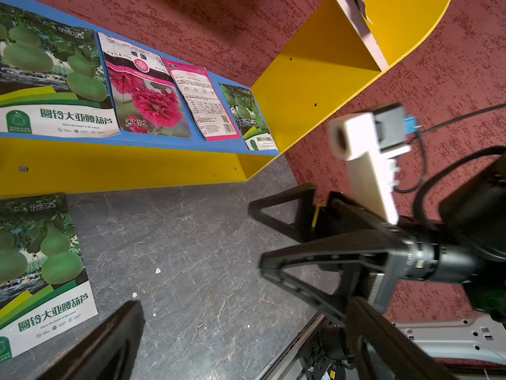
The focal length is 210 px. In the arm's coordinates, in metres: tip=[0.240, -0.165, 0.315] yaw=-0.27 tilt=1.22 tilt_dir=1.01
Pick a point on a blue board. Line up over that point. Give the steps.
Blue board: at (147, 139)
Going straight down, the gripper lands at: (101, 344)
Gap right in the picture ≈ -0.048 m (measured in the arm's xy plane; from this camera angle, the point appears right of the landing spot)
Gap up in the picture ≈ 0.214 m
Picture right, in the arm's axes = (cos(yaw), sin(yaw)) = (cos(-0.27), sin(-0.27)) = (0.964, -0.267)
Picture up, in the arm's axes = (-sin(yaw), cos(yaw)) = (0.267, 0.964)
Move = gap right · picture right + gap up · picture up = -0.048 · (0.964, -0.267) + 0.214 · (0.267, 0.964) = (0.011, 0.219) m
New position = tip + move = (0.240, -0.165) + (0.011, 0.219) = (0.251, 0.054) m
Length of the move = √(0.011² + 0.219²) = 0.219 m
Already lined up (within 0.02 m)? 0.219 ≥ 0.02, so no
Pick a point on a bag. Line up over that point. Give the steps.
Bag: at (15, 280)
Going straight down, the gripper lands at: (101, 344)
Gap right in the picture ≈ -0.116 m
Gap up in the picture ≈ 0.057 m
Picture right, in the arm's axes = (cos(yaw), sin(yaw)) = (cos(-0.27), sin(-0.27)) = (0.964, -0.267)
Picture up, in the arm's axes = (-sin(yaw), cos(yaw)) = (0.267, 0.964)
Move = gap right · picture right + gap up · picture up = -0.116 · (0.964, -0.267) + 0.057 · (0.267, 0.964) = (-0.097, 0.086) m
New position = tip + move = (0.240, -0.165) + (-0.097, 0.086) = (0.143, -0.079) m
Length of the move = √((-0.097)² + 0.086²) = 0.130 m
Already lined up (within 0.02 m)? 0.130 ≥ 0.02, so no
